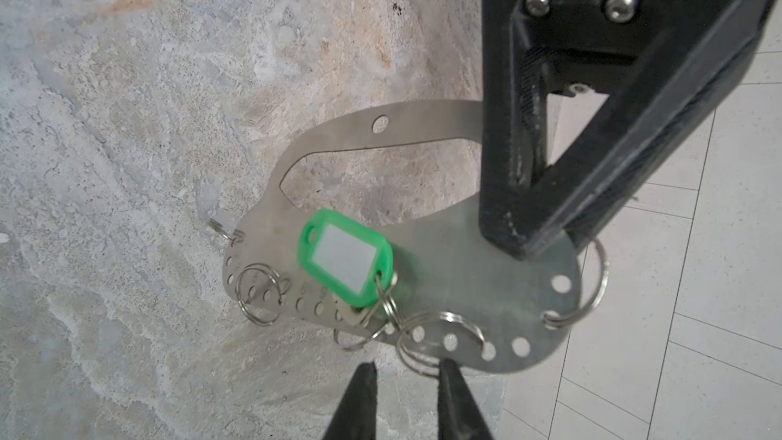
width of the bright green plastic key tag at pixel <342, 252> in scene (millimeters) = 21
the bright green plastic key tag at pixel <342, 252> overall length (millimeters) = 34
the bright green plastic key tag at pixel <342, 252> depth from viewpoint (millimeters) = 110
